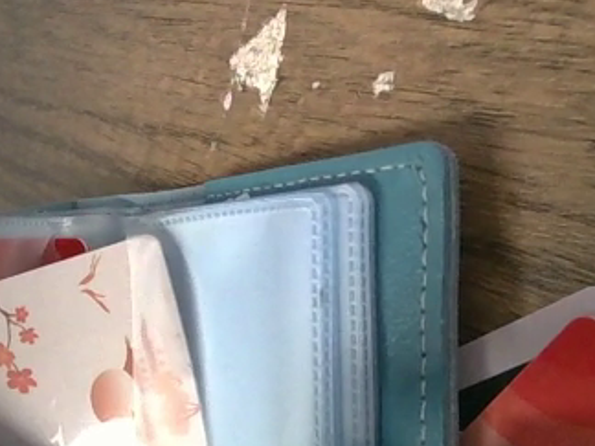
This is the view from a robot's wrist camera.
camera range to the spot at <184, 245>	0.130 m
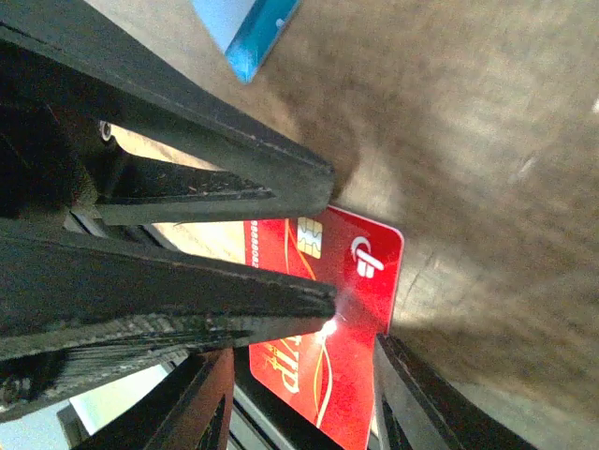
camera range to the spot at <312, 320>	0.066 m
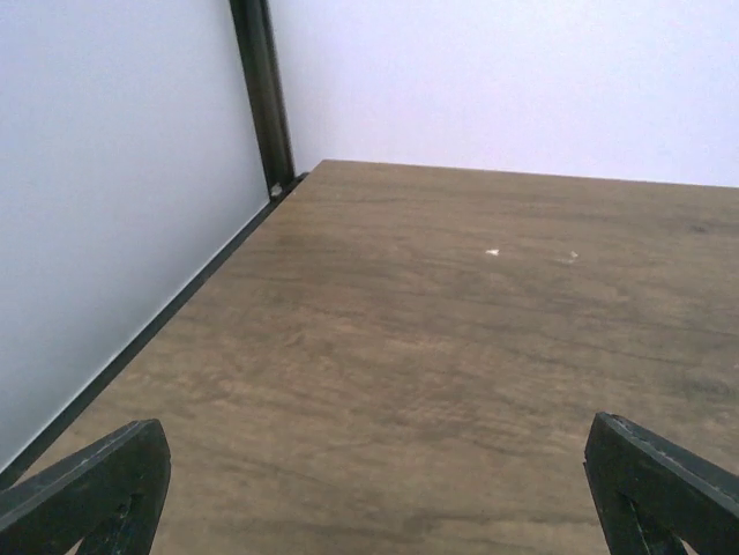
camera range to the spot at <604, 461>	0.088 m
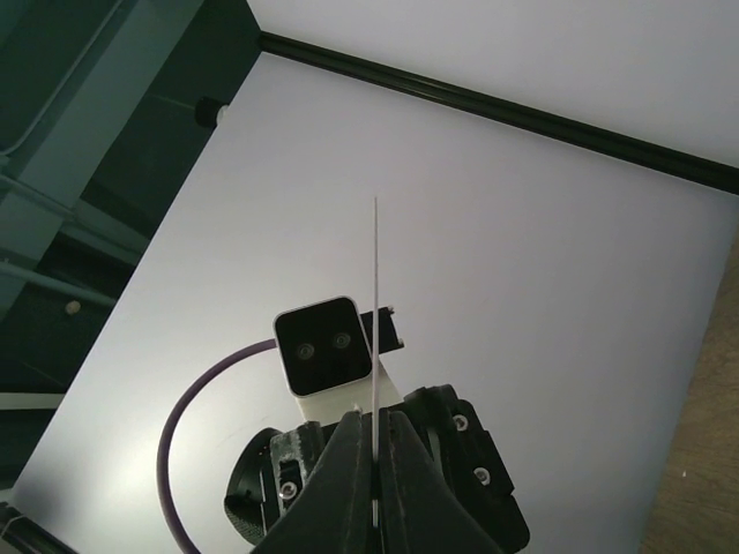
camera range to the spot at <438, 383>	0.732 m
